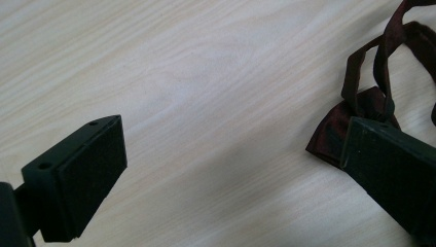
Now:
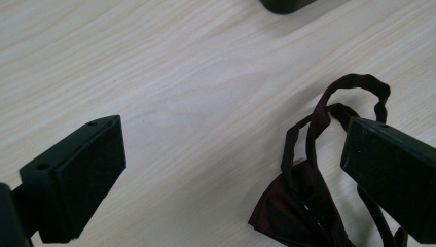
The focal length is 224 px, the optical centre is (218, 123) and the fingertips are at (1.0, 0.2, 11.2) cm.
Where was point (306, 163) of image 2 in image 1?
[376, 89]
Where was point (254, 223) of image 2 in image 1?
[312, 149]
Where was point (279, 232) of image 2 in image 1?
[339, 155]
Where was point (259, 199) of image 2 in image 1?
[317, 126]
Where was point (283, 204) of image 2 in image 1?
[344, 131]
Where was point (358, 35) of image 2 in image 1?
out of view
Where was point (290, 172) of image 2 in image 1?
[356, 98]
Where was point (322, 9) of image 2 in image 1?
out of view
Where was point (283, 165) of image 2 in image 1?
[344, 93]
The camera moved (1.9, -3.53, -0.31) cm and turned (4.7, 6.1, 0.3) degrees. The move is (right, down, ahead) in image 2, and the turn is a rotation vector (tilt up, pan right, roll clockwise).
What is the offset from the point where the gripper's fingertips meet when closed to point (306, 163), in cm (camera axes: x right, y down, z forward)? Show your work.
Same point in image 1: (376, 89)
Lens distortion: small
Corrected for the turn = (376, 89) rotated by (-4.7, -6.1, -0.3) degrees = (341, 108)
Shift in y = 108 - 163 = -55 px
Pixels from centre = 108 - 123 = -15 px
Depth = (focal length * move down - pixels from centre * move ahead) / shift = (224 * (-3.53) - (-15) * (-0.31)) / (-55) = (-790.72 - 4.65) / (-55) = -795.37 / (-55) = 14.5 cm
Right of the camera = (x - centre x) * depth / focal length = (306 - 218) * 14.5 / 224 = 5.7 cm
Down from the camera = (y - centre y) * depth / focal length = (163 - 123) * 14.5 / 224 = 2.6 cm
Offset = (right, down, depth) - fingertips = (5.7, 2.6, 14.5) - (1.0, 0.2, 11.2) = (4.7, 2.4, 3.3) cm
Between the fingers? no
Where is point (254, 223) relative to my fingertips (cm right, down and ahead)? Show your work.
Same point in image 1: (312, 149)
Lens distortion: small
Corrected for the turn = (312, 149) rotated by (-4.7, -6.1, -0.3) degrees = (286, 166)
Shift in y = 166 - 223 = -57 px
Pixels from centre = 166 - 123 = 43 px
Depth = (focal length * move down - pixels from centre * move ahead) / shift = (224 * (-3.53) - 43 * (-0.31)) / (-57) = (-790.72 - (-13.33)) / (-57) = -777.39 / (-57) = 13.6 cm
Right of the camera = (x - centre x) * depth / focal length = (254 - 218) * 13.6 / 224 = 2.2 cm
Down from the camera = (y - centre y) * depth / focal length = (223 - 123) * 13.6 / 224 = 6.1 cm
Offset = (right, down, depth) - fingertips = (2.2, 6.1, 13.6) - (1.0, 0.2, 11.2) = (1.2, 5.9, 2.4) cm
Between the fingers? no
